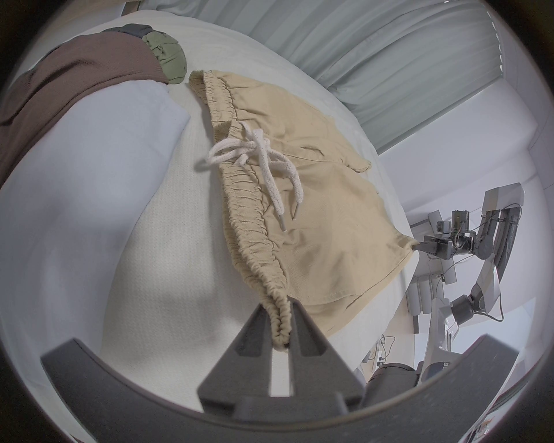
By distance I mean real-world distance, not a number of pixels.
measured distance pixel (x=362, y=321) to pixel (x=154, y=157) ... 31.5 centimeters
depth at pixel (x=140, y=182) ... 7.6 centimeters
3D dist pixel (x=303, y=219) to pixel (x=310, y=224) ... 1.1 centimeters
